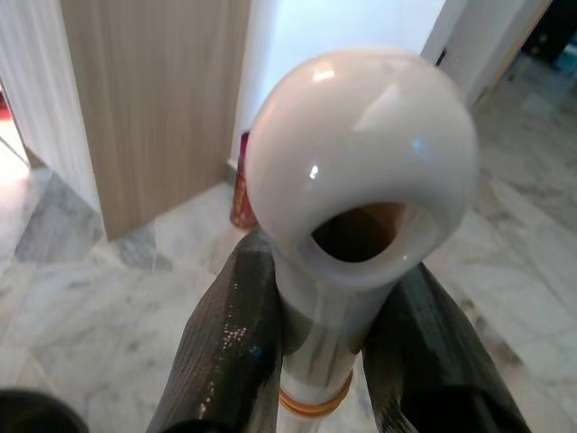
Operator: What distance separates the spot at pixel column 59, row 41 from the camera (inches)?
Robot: ~25.9 inches
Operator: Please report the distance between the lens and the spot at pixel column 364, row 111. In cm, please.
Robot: ~6.3 centimeters
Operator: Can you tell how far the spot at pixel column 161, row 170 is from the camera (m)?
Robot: ~1.010 meters
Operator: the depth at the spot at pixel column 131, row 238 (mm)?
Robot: ~1035 millimeters
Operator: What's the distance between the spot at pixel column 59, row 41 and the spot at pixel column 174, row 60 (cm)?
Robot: ~23.9 centimeters
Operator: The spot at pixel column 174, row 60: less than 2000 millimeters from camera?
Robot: Yes
